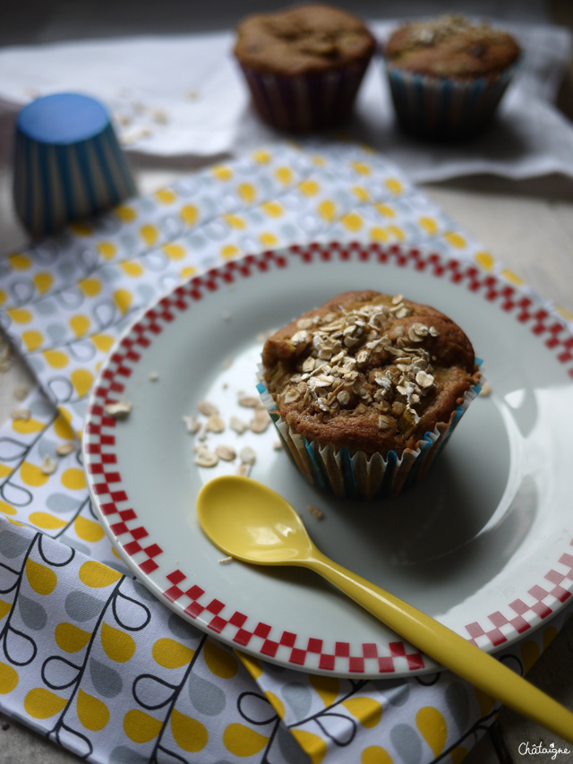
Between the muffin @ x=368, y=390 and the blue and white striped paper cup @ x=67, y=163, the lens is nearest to the muffin.
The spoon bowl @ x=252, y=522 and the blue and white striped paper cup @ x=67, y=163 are 191 mm apart.
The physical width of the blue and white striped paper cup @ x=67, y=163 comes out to 59 mm.
